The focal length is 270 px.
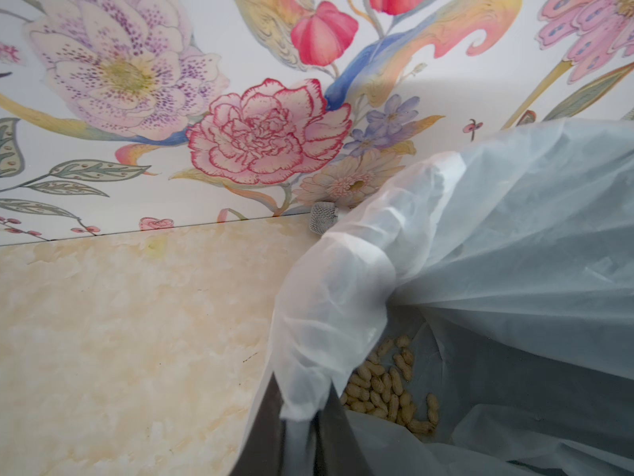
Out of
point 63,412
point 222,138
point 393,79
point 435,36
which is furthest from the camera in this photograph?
point 63,412

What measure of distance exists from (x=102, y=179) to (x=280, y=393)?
0.298 metres

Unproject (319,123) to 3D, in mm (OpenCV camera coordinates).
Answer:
(2, -100, 248)

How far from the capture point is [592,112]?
305 mm

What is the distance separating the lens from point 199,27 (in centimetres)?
16.1

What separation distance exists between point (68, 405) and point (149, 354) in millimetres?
93

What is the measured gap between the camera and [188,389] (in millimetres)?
304

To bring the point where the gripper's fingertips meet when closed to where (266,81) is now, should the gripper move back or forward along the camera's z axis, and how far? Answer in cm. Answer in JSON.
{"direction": "forward", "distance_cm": 10.6}

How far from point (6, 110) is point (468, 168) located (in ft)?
1.022

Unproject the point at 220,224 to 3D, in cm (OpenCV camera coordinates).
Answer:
(-14.1, -1.9, 37.8)

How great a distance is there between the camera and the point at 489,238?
0.627 ft

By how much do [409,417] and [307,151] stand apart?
289mm

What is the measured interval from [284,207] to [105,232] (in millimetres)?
250

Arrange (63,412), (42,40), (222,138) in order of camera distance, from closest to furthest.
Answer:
1. (42,40)
2. (222,138)
3. (63,412)

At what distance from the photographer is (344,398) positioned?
27.6cm

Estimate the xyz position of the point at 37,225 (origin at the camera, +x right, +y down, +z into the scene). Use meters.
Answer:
(-0.352, -0.014, 0.313)

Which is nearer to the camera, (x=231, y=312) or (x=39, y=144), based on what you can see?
(x=39, y=144)

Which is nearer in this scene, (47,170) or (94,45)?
(94,45)

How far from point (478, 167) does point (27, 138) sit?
0.330 meters

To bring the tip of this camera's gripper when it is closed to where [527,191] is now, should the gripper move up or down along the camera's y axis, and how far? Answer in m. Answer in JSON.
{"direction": "up", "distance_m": 0.074}

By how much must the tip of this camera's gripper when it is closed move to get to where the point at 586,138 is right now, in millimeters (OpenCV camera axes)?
(137, -94, 41)

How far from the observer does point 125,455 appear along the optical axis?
0.277m

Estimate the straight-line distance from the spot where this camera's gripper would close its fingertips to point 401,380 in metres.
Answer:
0.271

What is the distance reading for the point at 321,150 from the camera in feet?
0.925

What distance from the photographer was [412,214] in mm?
110

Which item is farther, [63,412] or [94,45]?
[63,412]

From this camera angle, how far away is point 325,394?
76 millimetres
